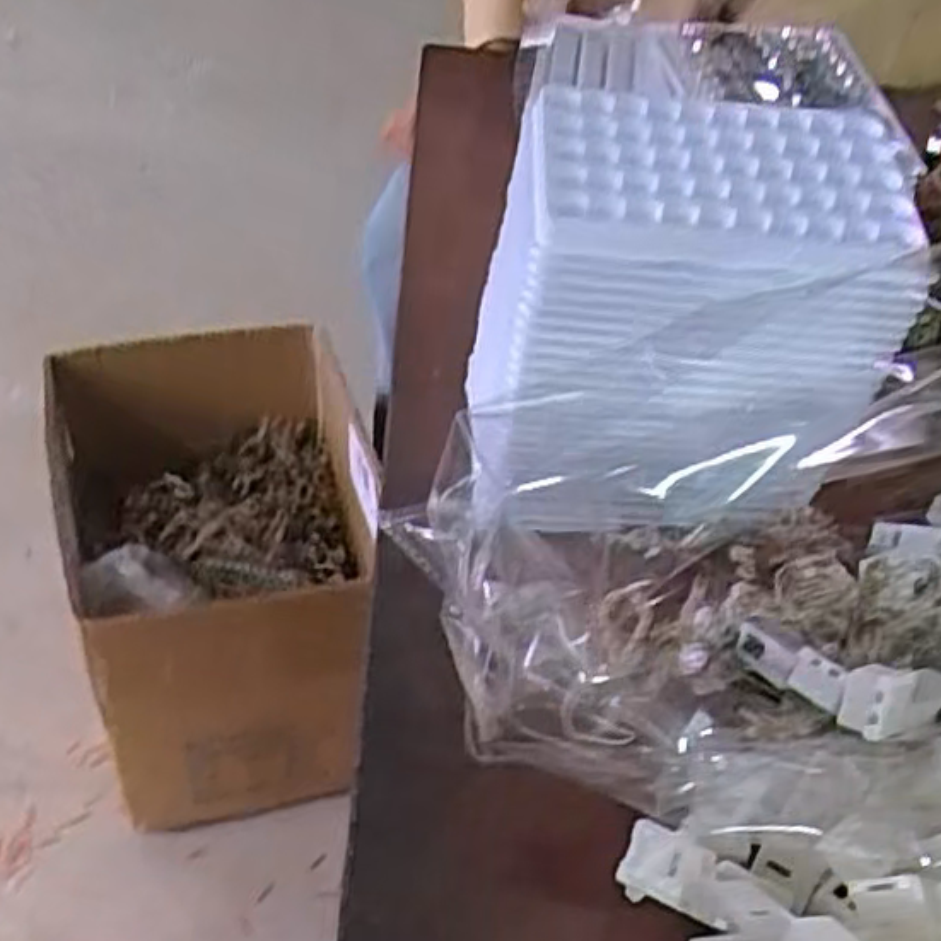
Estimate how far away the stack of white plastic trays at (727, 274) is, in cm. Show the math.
Endpoints: (697, 25), (697, 524)
Actual span ≈ 18.2 cm
Apparent span = 524 − 25 = 499 px
Focal length ≈ 1130 px
Depth = focal length × actual span / apparent span = 1130 × 18.2 / 499 = 41.2 cm
